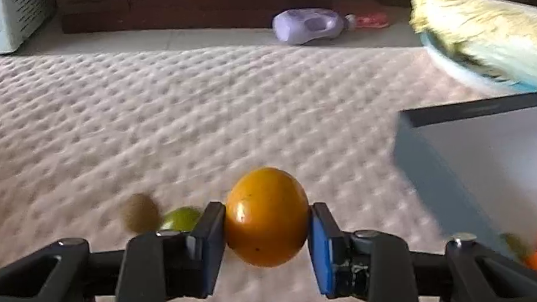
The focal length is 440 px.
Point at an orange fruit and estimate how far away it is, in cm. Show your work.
Position in the image: (267, 207)
Edges: (264, 267), (269, 167)
Size in the image = √((269 − 264)² + (267 − 167)²) = 100 px
Real size ≈ 3.4 cm
Distance from the camera = focal length × real size ÷ size in the image = 440 × 3.4 ÷ 100 = 15.0 cm
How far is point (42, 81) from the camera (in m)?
0.417
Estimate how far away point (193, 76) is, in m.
0.428
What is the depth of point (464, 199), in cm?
23.0
